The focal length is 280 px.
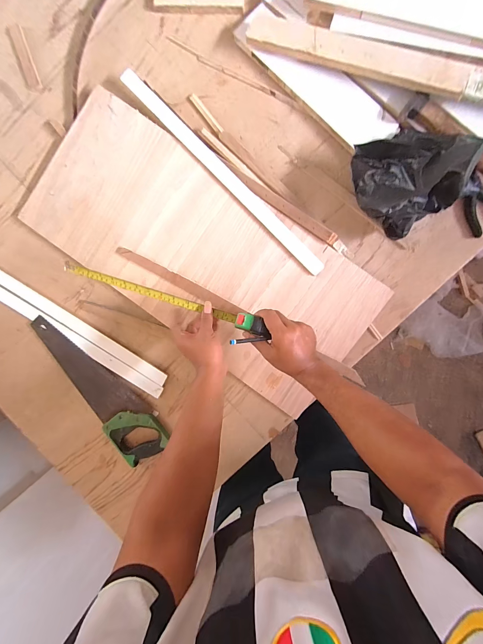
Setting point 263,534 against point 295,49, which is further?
point 295,49

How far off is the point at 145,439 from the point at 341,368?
1.601 feet

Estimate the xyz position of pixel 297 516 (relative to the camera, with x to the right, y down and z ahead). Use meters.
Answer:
(0.068, 0.238, 0.342)

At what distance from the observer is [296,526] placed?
1.057ft

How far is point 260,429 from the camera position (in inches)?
25.62

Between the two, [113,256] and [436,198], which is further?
[113,256]

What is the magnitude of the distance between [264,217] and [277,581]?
0.585 metres

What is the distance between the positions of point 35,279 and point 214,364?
1.744 ft

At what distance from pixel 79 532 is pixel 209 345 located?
1.105 m

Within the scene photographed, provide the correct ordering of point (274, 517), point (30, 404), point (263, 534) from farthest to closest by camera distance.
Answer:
point (30, 404), point (274, 517), point (263, 534)

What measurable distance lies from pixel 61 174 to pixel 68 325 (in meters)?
0.349

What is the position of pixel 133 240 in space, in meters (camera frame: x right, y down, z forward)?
(-0.244, -0.186, 0.634)

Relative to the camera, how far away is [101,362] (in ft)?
2.184

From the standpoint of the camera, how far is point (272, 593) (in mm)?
237

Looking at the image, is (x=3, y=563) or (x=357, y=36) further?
(x=3, y=563)

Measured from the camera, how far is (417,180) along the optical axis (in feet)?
1.634

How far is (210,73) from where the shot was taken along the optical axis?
0.633 meters

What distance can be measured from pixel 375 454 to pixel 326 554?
0.155 metres

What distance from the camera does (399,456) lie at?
36.7 centimetres

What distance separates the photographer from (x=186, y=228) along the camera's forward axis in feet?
2.054

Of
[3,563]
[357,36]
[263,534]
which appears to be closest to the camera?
[263,534]

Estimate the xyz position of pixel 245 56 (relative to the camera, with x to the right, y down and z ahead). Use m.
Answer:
(0.008, -0.591, 0.621)

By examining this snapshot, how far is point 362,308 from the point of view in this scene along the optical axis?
608 mm
